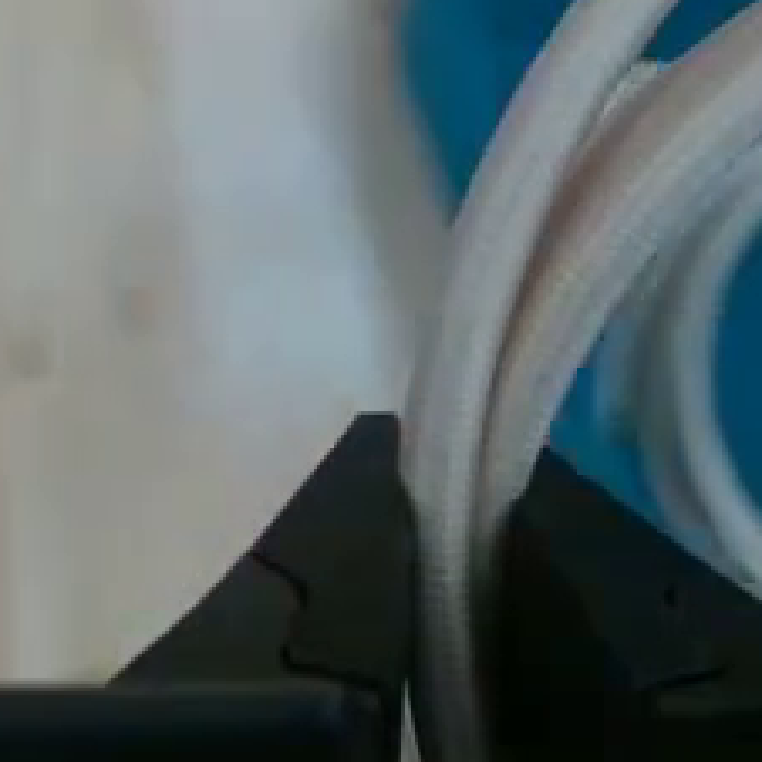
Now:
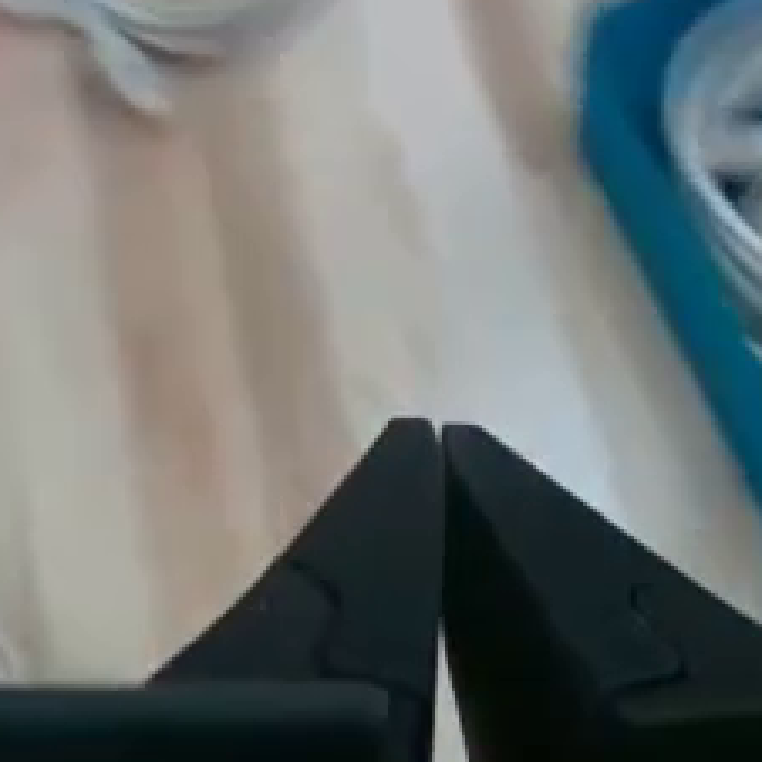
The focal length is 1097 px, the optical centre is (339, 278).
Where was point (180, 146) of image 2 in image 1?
out of view
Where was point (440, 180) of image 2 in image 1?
[221, 1]
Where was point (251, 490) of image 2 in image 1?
out of view
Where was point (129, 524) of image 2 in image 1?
out of view
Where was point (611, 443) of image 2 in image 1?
hidden
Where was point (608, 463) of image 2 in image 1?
hidden
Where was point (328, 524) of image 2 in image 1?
on the gripper
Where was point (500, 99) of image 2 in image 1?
out of view
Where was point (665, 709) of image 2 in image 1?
on the gripper
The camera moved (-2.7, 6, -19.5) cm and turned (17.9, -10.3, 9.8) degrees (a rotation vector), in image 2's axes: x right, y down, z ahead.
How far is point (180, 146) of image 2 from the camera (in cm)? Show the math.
Match in image 1: out of view, so can't triangulate
Depth ≈ 47.2 cm
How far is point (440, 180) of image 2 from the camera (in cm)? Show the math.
Match in image 1: (221, 1)
Lens distortion: small
With the camera's turn undone = (221, 1) rotated by (-17.9, 10.3, -9.8) degrees = (405, 356)
Parallax in y = 356 - 180 = 176 px
Pixels from centre = 356 - 278 = 78 px
Depth = (focal length · move down - pixels from centre · move ahead) / parallax = (1097 · 6 - 78 · (-19.5)) / 176 = (6582 - (-1521)) / 176 = 8103 / 176 = 46.0 cm
